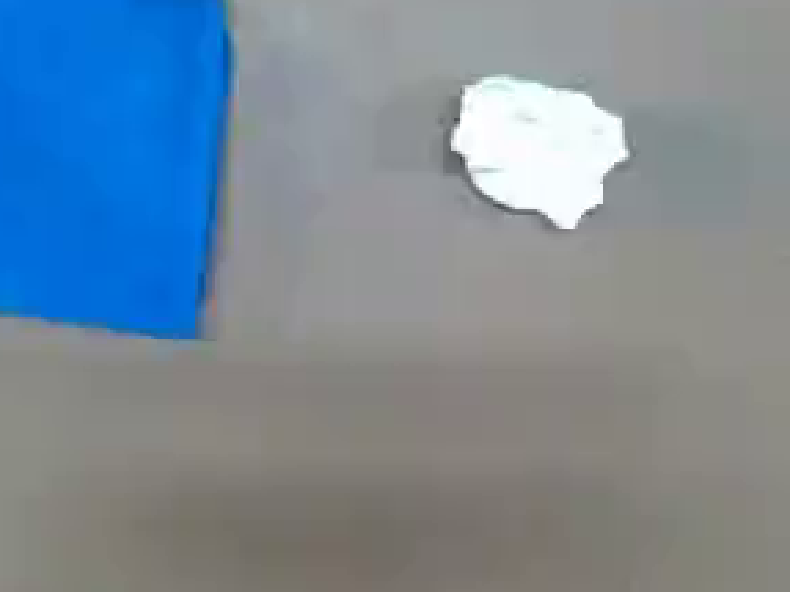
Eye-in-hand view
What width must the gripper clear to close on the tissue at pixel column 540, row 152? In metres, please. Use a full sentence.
To grasp the tissue at pixel column 540, row 152, the gripper must open about 0.084 m.
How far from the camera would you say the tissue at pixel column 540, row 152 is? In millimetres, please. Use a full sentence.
The tissue at pixel column 540, row 152 lies at roughly 547 mm from the camera.
